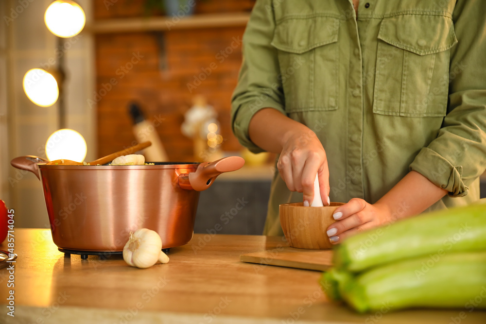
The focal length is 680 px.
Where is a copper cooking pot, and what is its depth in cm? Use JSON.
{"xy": [123, 200], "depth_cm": 100.6}
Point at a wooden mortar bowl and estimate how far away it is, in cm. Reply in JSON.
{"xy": [307, 224], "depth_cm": 104.6}
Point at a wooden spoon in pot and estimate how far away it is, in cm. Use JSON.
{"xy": [103, 159], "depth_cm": 107.2}
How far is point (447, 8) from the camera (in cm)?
125.8
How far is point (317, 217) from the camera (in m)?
1.043
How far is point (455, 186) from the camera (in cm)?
114.3
